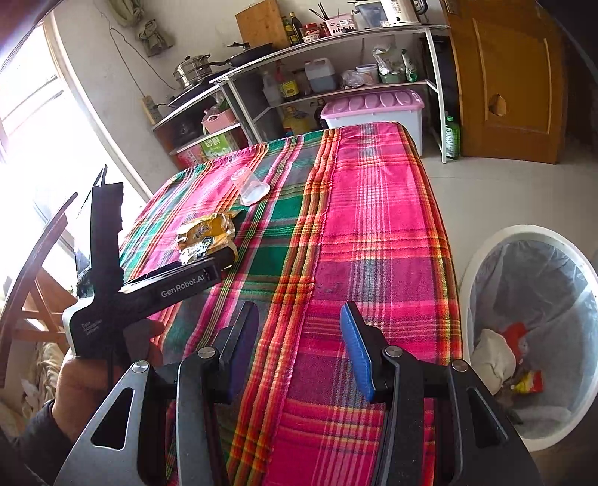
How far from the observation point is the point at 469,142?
0.864 meters

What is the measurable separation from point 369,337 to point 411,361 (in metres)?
0.022

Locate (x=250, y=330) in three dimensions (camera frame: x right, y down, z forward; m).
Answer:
(-0.022, 0.037, 0.102)

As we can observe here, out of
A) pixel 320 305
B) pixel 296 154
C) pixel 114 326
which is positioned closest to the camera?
pixel 114 326

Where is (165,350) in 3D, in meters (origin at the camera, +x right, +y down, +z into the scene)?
(-0.135, 0.101, 0.190)

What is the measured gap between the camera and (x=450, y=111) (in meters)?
0.831

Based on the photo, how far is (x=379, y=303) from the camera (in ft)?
0.507

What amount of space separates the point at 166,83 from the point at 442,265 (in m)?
2.017

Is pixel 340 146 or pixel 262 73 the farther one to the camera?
pixel 262 73

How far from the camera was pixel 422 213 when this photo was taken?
7.42 inches

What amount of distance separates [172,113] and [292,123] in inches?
31.11

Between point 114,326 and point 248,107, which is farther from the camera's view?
point 248,107

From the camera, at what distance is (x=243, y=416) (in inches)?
5.10

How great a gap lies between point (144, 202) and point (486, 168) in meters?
2.180

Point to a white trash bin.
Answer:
[531, 337]

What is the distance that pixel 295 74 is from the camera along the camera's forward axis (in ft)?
3.583

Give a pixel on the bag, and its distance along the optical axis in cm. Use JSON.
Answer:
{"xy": [207, 239], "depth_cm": 23.7}

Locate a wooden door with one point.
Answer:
(508, 75)

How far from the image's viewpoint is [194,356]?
7.3cm

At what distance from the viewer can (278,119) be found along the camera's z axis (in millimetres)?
1399
